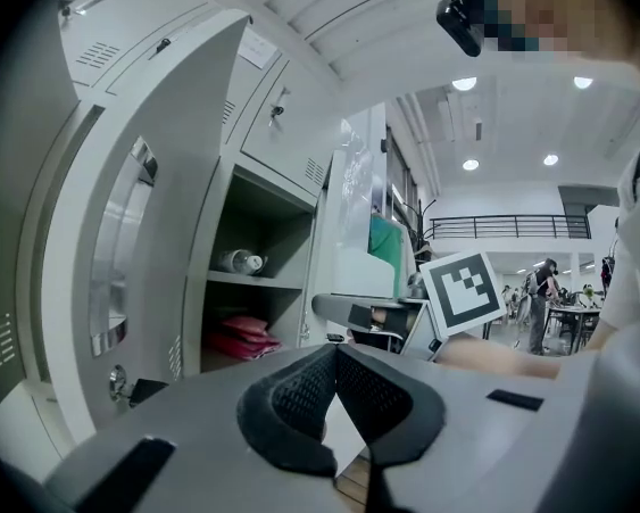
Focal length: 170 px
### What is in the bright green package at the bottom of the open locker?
The package there is pinkish red, not green; its contents aren't visible.

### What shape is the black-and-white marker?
The marker is square.

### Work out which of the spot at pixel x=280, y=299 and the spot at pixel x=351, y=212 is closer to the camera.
the spot at pixel x=280, y=299

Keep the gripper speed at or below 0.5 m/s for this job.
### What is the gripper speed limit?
The gripper speed limit is 0.5 m/s.

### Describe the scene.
A gripper with black, textured fingers is in front of pale metal lockers, one of which is open and holds a few items on its shelves. To the right, a black-and-white square marker is visible near someone's arm. Behind it is a large, bright room with people, tables and an upper railing.

